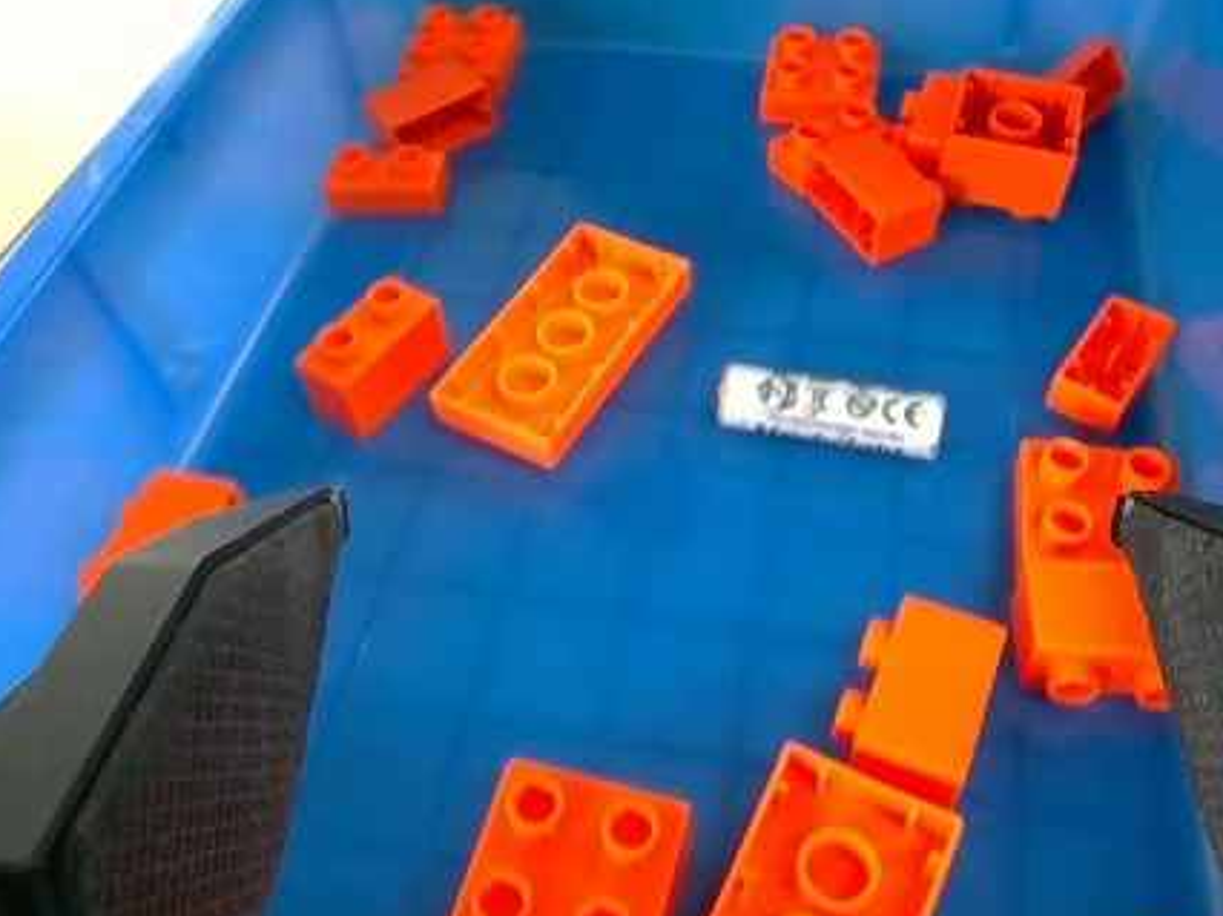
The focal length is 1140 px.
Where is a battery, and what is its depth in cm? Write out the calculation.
Position in the image: (759, 400)
Edges: (717, 393), (939, 428)
Size in the image = sqrt((939 - 717)**2 + (428 - 393)**2) = 225 px
Real size ~ 4.5 cm
Depth = focal length * real size / size in the image = 1140 * 4.5 / 225 = 22.8 cm
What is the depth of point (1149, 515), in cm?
9.3
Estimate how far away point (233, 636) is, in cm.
7.6
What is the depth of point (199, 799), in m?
0.07
